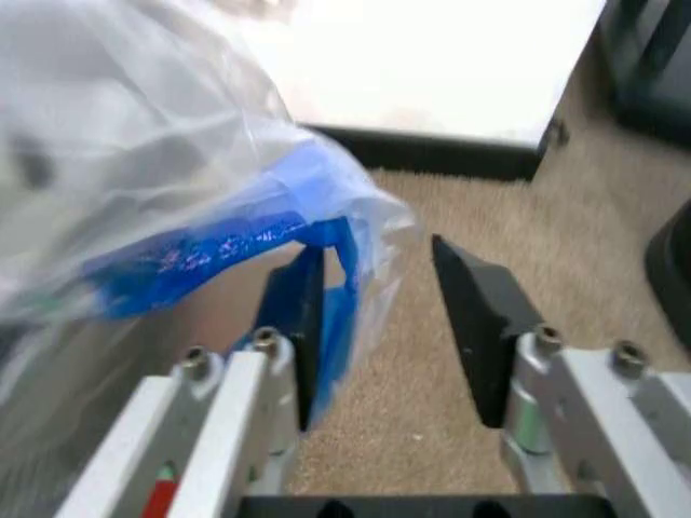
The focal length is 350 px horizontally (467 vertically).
Q: What is the true 3D distance from the spot at (647, 302) to the spot at (642, 270)?
A: 4.5 cm
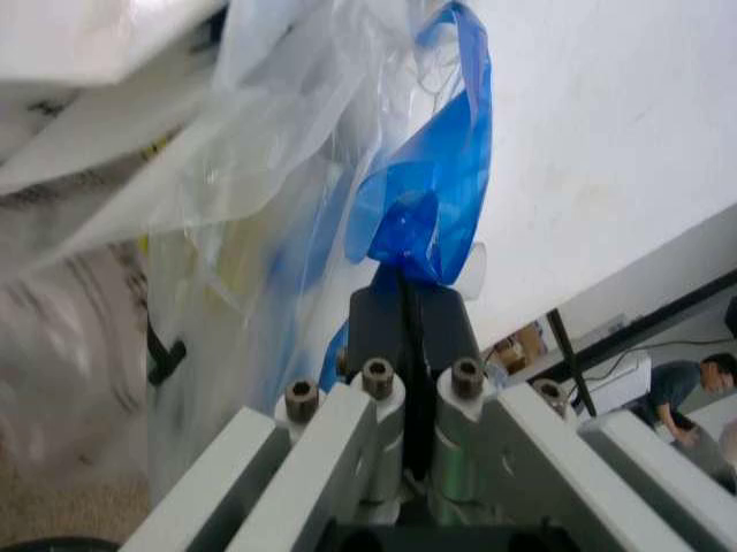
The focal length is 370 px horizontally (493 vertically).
Q: What is the true 3D distance from the spot at (38, 230) to the spot at (650, 200)?
A: 65.5 cm
